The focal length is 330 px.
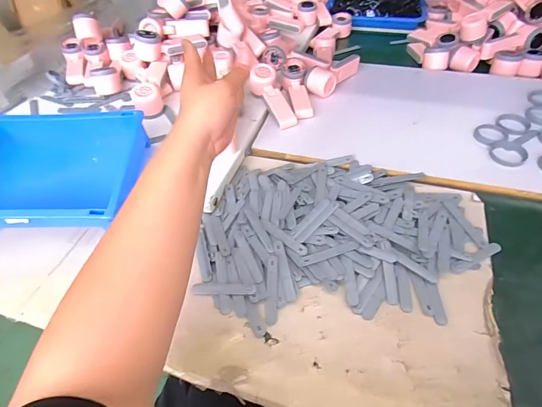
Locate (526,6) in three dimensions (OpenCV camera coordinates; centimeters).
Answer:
(66.0, -50.7, 85.8)

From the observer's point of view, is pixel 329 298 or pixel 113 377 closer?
pixel 113 377

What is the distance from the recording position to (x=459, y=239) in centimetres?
50.4

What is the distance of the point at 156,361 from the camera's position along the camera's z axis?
1.005 feet

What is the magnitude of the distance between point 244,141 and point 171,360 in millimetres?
411

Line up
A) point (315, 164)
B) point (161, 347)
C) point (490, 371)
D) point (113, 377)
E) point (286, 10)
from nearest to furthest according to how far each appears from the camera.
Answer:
point (113, 377), point (161, 347), point (490, 371), point (315, 164), point (286, 10)

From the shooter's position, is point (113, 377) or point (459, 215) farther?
point (459, 215)

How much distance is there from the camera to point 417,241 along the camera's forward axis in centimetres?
50.3

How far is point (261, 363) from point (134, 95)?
564mm

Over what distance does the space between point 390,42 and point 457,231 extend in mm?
727

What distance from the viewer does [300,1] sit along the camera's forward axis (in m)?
1.036

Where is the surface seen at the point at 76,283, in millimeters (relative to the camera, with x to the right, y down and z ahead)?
(-172, 71, 294)

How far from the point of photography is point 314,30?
1.002m

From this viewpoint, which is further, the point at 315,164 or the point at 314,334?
the point at 315,164

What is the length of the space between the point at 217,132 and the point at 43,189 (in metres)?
0.435

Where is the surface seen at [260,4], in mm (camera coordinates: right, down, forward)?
(-32, -603, 1010)

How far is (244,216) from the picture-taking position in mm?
548

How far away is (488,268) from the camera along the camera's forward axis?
0.479m

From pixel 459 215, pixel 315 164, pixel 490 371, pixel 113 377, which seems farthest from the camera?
pixel 315 164

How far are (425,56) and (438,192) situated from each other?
46.8 cm

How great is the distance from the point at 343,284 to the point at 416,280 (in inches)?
4.10

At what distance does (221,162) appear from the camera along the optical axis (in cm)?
59.5

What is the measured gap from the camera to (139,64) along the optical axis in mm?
782
